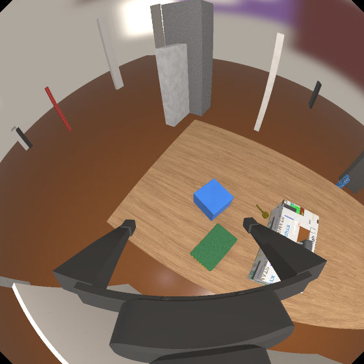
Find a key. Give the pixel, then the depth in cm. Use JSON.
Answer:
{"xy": [264, 213], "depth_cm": 40.0}

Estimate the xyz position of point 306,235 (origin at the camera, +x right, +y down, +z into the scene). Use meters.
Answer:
(0.299, 0.129, 0.274)

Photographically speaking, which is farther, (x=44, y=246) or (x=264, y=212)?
(x=44, y=246)

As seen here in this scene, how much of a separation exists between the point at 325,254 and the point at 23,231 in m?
2.36

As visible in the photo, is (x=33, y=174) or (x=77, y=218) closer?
(x=77, y=218)

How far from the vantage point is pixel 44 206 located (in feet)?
3.84

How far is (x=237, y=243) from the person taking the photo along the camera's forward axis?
14.40 inches

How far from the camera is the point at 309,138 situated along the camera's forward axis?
4.880 ft

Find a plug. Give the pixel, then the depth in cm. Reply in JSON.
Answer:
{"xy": [306, 244], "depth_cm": 23.3}

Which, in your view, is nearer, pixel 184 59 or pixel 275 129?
pixel 184 59

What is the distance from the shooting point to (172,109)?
143.9cm

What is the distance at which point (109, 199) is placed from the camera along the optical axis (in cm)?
118.6

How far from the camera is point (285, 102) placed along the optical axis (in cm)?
198.5

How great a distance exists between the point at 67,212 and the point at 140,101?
1788mm

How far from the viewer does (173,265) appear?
346mm

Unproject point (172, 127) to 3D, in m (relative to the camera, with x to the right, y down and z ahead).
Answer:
(-0.104, -0.604, 1.629)

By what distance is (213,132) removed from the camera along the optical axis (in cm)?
59.7

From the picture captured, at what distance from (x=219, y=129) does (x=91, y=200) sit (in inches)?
45.94

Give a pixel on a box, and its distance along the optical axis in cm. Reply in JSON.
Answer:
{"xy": [212, 199], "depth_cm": 38.3}

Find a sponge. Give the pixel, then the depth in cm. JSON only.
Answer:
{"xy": [213, 247], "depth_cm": 33.1}

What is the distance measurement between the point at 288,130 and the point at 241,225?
1823mm
